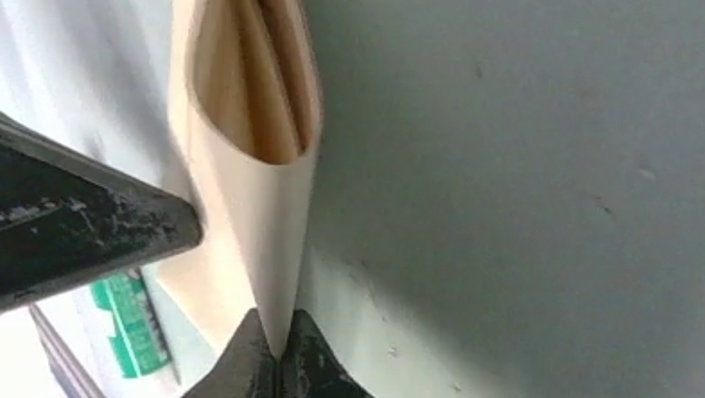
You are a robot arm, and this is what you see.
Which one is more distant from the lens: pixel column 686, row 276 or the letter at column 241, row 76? That would be the letter at column 241, row 76.
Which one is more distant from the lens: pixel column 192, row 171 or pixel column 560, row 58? That would be pixel column 192, row 171.
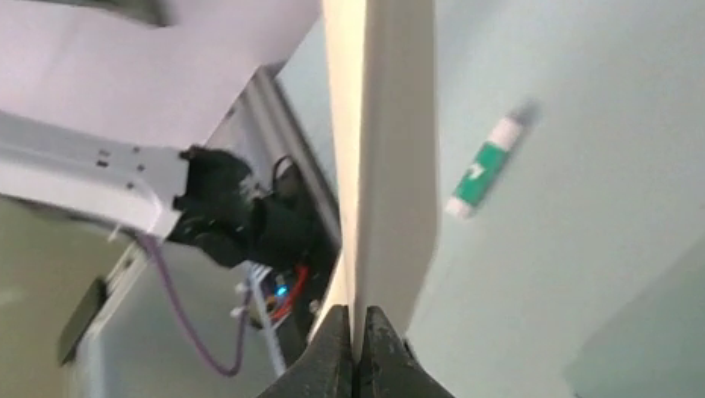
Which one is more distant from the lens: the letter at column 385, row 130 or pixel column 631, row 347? That would be pixel column 631, row 347.
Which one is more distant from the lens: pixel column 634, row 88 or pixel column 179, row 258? That would be pixel column 179, row 258.
